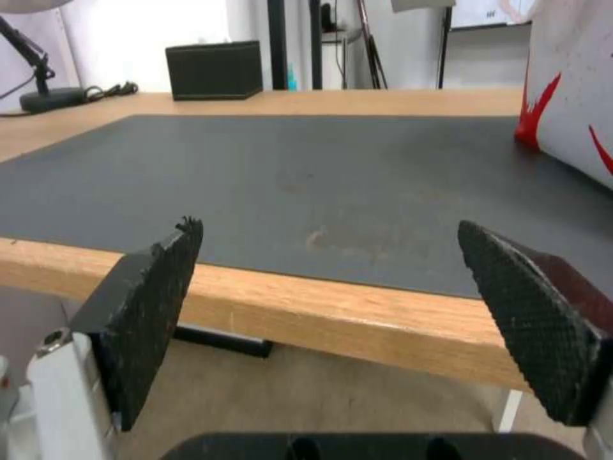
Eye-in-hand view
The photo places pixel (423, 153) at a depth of 41.8 cm.
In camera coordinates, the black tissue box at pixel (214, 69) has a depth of 73.4 cm.
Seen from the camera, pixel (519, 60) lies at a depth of 258.1 cm.
